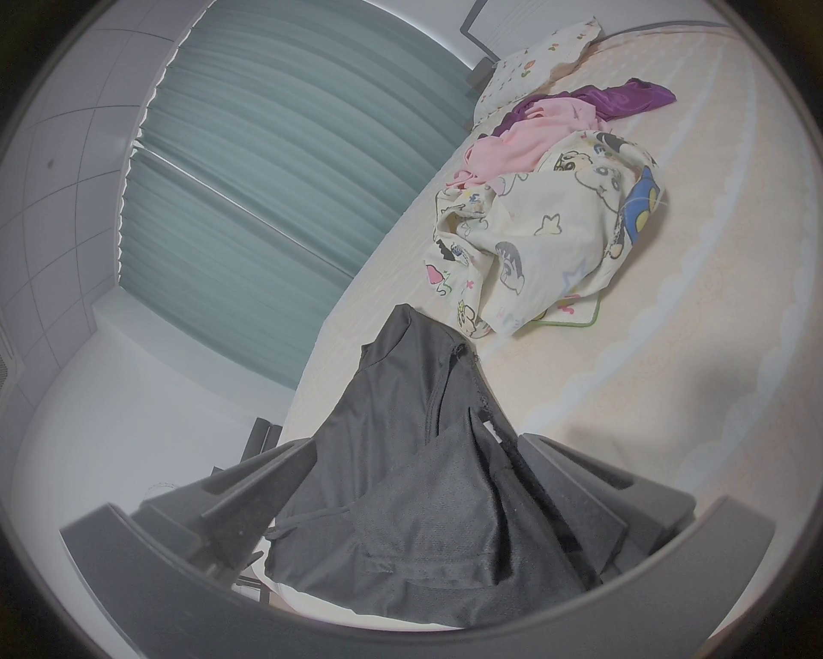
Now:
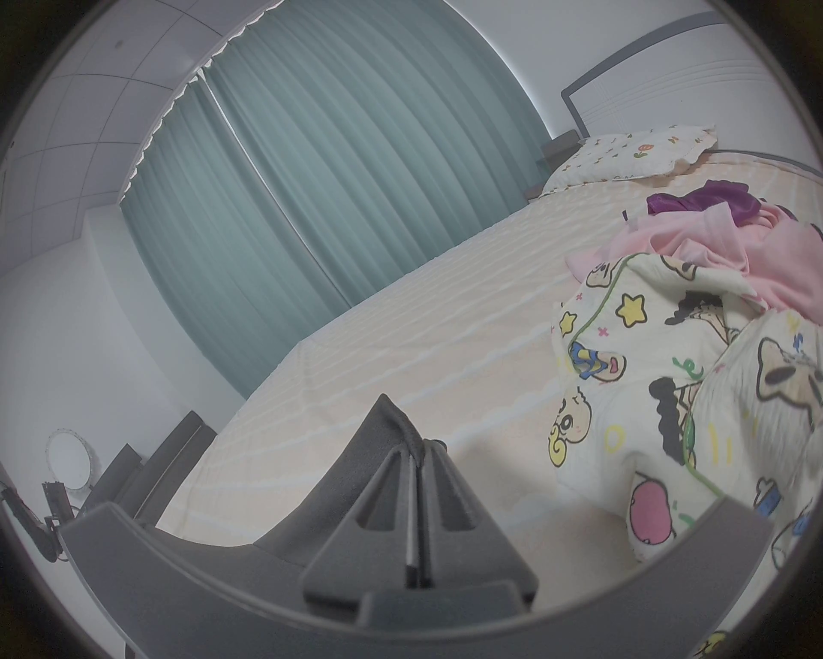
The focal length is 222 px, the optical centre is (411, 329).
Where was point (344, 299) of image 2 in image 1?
[346, 274]
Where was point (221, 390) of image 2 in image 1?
[274, 392]
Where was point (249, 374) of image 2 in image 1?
[292, 369]
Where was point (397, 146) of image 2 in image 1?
[339, 132]
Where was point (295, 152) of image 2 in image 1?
[257, 173]
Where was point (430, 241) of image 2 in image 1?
[397, 199]
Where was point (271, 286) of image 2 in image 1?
[283, 288]
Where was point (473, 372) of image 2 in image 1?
[414, 271]
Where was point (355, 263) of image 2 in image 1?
[344, 241]
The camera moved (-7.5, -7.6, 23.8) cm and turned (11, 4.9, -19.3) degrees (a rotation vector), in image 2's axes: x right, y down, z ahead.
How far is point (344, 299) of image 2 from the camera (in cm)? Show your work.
Match in image 1: (346, 274)
Lens distortion: small
Without the rotation = (346, 274) rotated by (-11, -4.9, 19.3) degrees = (343, 295)
Shift in y = 295 - 299 = -4 px, too small to triangulate
Depth ≈ 145.6 cm
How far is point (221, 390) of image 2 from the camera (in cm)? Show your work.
Match in image 1: (274, 392)
Lens distortion: too large to triangulate
Depth ≈ 179.8 cm
